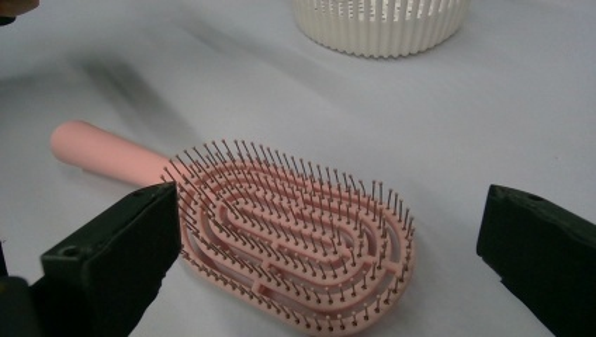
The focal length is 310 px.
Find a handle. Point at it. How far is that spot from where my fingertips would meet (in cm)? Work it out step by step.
Where the fingertips would meet: pixel (321, 186), depth ≈ 11.2 cm
Handle: pixel (87, 148), depth ≈ 18.3 cm
Forward = object depth - fingertip depth = 18.3 - 11.2 = 7.1 cm
Right of the fingertips ≈ -13.5 cm
Down from the fingertips ≈ -1.9 cm
Straight-line distance = √(forward² + right² + down²) = √(7.1² + (-13.5)² + (-1.9)²) = 15.4 cm
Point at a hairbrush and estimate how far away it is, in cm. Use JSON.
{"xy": [298, 236], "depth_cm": 14.3}
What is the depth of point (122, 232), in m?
0.06
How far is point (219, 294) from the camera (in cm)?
14.4
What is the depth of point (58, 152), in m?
0.19
